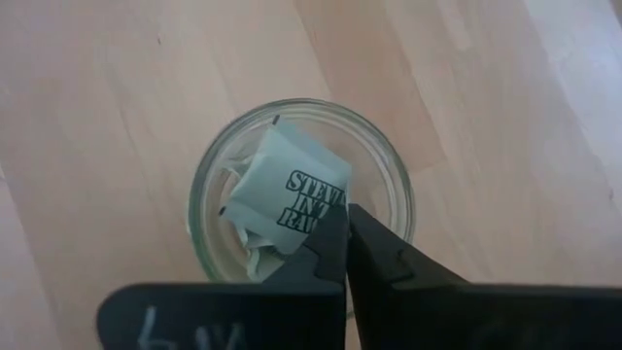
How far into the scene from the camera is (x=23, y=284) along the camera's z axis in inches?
4.71

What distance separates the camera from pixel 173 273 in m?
0.132

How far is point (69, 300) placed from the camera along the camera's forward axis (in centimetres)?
12.2

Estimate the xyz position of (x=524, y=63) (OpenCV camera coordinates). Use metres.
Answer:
(0.130, -0.067, 0.189)

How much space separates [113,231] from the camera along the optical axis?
0.129 meters

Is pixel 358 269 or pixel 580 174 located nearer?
pixel 358 269

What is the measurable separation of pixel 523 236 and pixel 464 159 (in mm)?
54

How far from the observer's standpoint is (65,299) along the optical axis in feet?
0.400

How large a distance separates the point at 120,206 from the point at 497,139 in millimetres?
193

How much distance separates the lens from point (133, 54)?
14.1cm

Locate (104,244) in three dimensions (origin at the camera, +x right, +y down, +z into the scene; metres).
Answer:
(-0.084, 0.028, 0.128)

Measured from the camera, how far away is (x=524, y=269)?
0.169 metres

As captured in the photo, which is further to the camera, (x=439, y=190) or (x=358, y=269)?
(x=439, y=190)

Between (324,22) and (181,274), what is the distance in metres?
0.139

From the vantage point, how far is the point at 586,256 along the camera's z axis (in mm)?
179

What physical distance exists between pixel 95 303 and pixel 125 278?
1.4 cm

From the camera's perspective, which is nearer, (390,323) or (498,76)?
(390,323)
